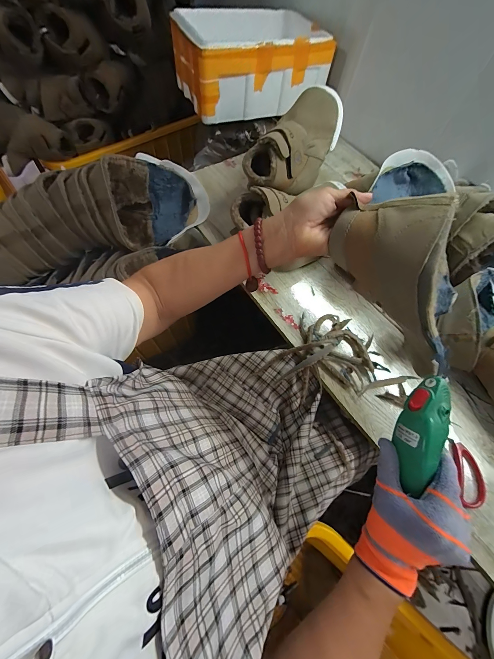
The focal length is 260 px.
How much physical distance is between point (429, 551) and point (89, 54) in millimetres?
1417

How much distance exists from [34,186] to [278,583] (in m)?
0.825

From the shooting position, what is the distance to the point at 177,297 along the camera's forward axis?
34.3 cm

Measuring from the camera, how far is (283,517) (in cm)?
40.8

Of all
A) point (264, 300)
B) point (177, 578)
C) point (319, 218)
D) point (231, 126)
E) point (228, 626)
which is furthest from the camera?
point (231, 126)

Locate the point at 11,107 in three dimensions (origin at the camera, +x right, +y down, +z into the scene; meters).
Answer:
(-0.840, -0.790, 0.928)

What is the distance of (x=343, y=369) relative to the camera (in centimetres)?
51.2

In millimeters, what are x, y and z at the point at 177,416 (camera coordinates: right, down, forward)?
(-74, 93, 271)

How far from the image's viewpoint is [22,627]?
0.109 metres

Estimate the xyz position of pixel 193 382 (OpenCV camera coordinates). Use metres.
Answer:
(-0.102, 0.100, 0.481)

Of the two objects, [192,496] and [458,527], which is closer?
[192,496]

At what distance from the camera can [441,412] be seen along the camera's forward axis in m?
0.264

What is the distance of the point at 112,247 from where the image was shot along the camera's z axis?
0.635 meters

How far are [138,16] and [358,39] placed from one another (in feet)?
2.183

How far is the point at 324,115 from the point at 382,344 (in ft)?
1.738

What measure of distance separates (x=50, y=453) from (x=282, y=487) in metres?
0.377

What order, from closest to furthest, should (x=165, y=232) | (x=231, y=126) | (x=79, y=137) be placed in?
(x=165, y=232) < (x=231, y=126) < (x=79, y=137)

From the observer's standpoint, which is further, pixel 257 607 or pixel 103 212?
pixel 103 212

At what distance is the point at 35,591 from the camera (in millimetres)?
114

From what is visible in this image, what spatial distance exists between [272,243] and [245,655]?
0.377 meters

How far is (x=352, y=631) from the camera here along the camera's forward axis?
0.248 metres

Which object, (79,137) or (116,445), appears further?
(79,137)

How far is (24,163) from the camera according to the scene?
39.04 inches
